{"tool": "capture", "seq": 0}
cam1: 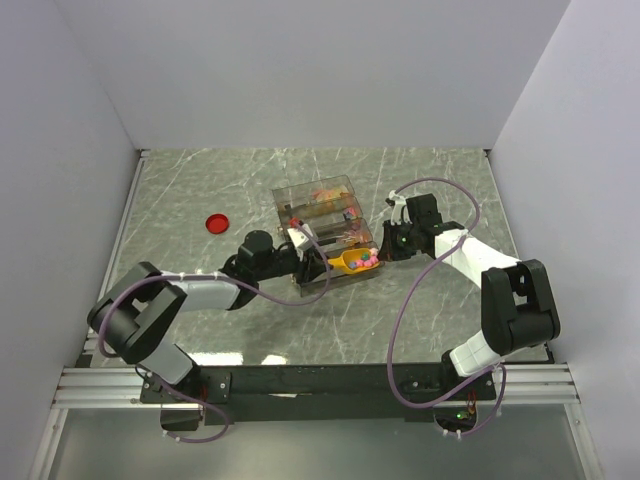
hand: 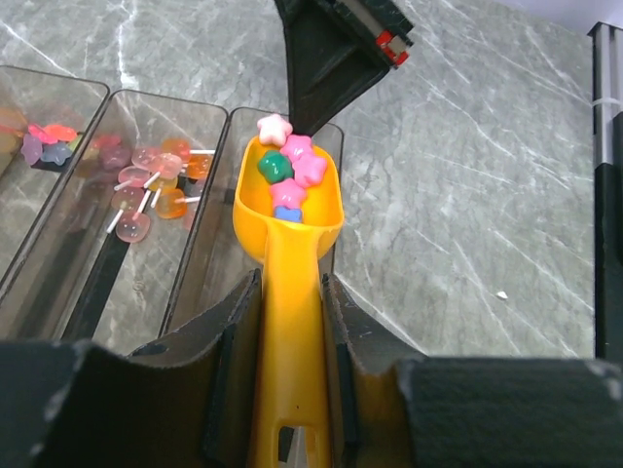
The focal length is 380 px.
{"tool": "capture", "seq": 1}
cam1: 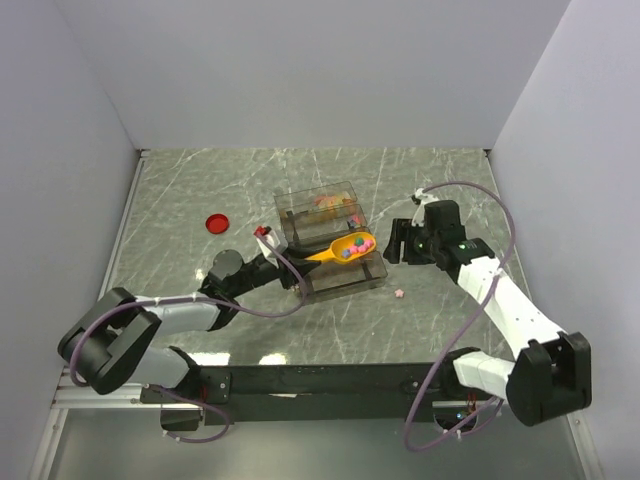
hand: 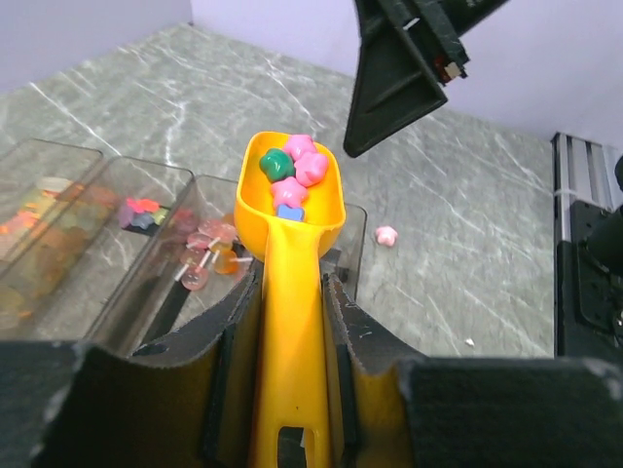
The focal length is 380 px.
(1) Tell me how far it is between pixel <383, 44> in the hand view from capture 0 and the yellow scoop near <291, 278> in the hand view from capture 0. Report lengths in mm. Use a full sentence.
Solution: The real-world distance between pixel <383, 44> in the hand view from capture 0 and the yellow scoop near <291, 278> in the hand view from capture 0 is approximately 141 millimeters.
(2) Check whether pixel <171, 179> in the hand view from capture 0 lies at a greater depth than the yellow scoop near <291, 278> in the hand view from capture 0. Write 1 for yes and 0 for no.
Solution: 1
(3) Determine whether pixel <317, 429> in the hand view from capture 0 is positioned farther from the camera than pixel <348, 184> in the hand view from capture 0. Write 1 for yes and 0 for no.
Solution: 0
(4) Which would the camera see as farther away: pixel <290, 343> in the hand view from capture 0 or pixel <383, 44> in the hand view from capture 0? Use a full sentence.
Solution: Checking pixel <290, 343> in the hand view from capture 0 against pixel <383, 44> in the hand view from capture 0, the farther from the camera turns out to be pixel <383, 44> in the hand view from capture 0.
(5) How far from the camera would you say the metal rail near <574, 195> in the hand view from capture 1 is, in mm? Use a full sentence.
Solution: The distance from the camera to the metal rail near <574, 195> in the hand view from capture 1 is 497 millimeters.
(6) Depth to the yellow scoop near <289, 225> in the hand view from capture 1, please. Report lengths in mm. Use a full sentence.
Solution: The depth of the yellow scoop near <289, 225> in the hand view from capture 1 is 170 millimeters.
